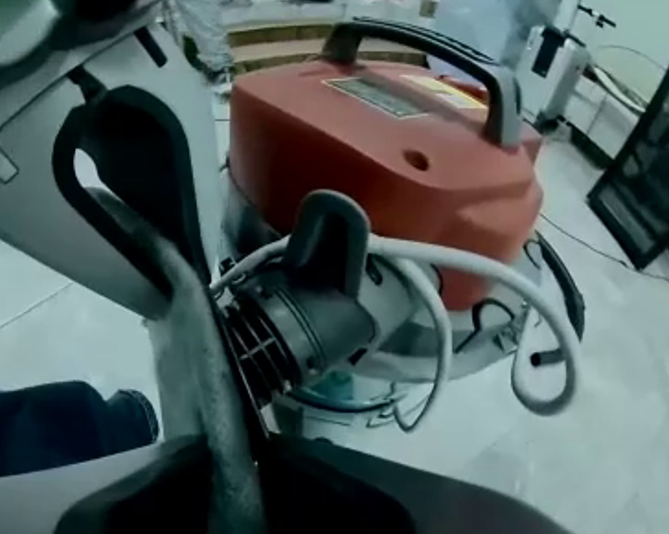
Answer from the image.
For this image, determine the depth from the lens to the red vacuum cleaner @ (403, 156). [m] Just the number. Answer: 0.121
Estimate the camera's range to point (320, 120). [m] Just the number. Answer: 0.126
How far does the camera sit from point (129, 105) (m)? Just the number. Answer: 0.072
